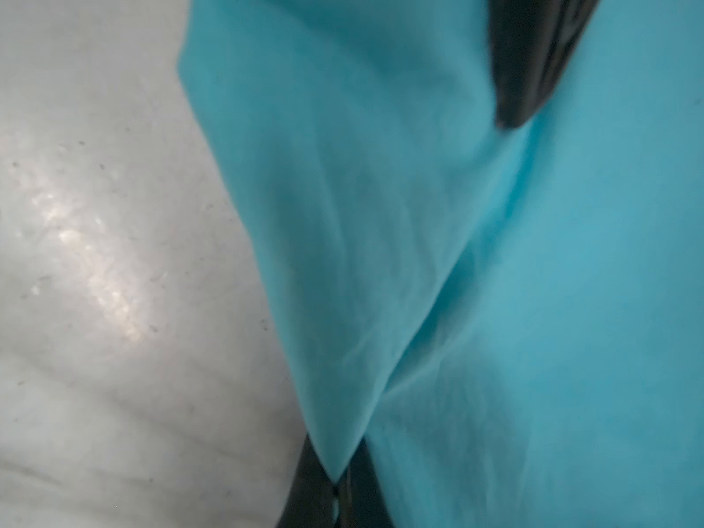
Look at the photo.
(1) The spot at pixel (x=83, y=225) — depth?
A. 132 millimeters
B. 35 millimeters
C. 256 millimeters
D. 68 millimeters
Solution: D. 68 millimeters
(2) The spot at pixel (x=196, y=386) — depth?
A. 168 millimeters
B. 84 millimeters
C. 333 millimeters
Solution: B. 84 millimeters
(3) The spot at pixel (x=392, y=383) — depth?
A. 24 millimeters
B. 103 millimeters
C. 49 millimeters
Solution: B. 103 millimeters
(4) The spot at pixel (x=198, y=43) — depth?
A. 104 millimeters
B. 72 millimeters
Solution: B. 72 millimeters
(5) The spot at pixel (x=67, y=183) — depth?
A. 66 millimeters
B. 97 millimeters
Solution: A. 66 millimeters
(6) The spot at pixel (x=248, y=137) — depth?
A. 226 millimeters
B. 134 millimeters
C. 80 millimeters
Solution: C. 80 millimeters
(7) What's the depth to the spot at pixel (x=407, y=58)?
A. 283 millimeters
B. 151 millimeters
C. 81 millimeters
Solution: C. 81 millimeters
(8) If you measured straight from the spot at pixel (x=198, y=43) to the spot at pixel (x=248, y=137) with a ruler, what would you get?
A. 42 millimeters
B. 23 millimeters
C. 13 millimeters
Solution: B. 23 millimeters
